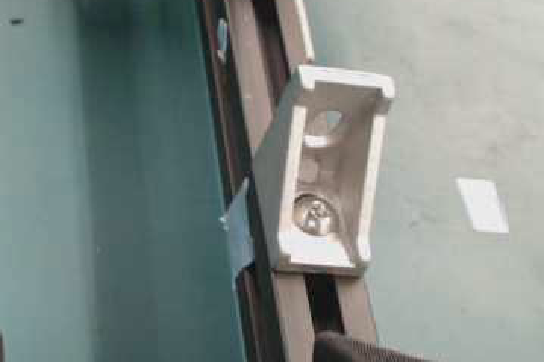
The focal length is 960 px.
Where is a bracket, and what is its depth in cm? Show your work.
Location: (317, 158)
Opposite edges: (302, 270), (332, 68)
Span in pixels = √((332 − 302)² + (270 − 68)²) = 204 px
Real span ≈ 3.7 cm
Depth = focal length × real span / span in pixels = 960 × 3.7 / 204 = 17.4 cm
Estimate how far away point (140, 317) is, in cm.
21.5
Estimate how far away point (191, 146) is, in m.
0.248
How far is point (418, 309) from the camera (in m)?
0.232
